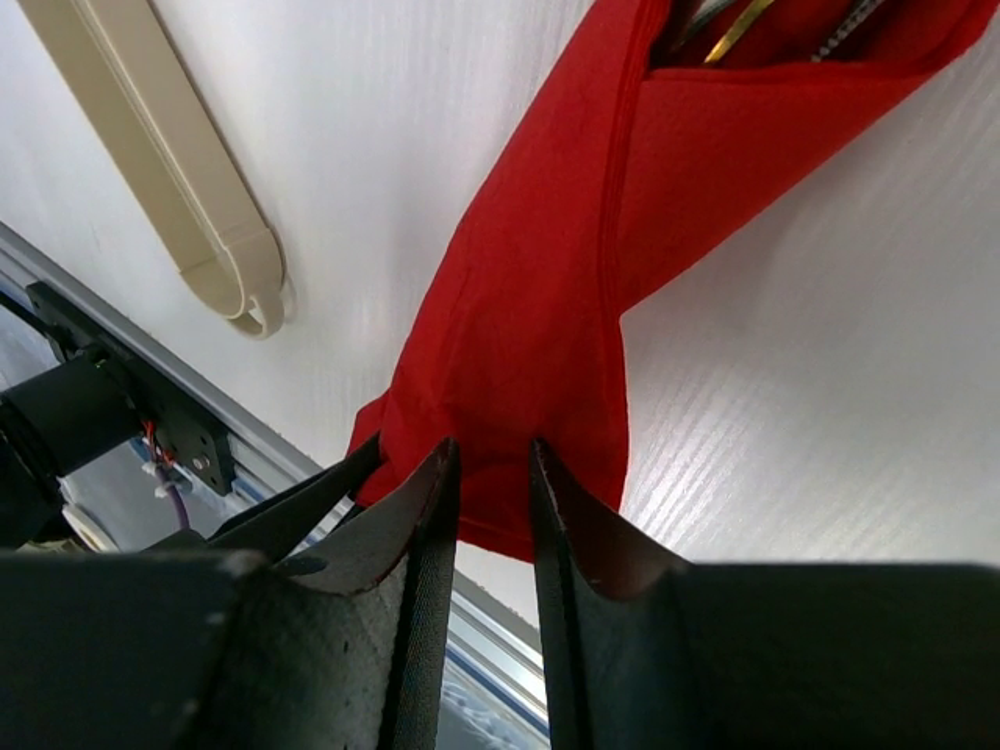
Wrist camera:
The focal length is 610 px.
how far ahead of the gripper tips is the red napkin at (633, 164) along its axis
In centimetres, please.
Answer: 1.5 centimetres
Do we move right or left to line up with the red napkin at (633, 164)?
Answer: Right
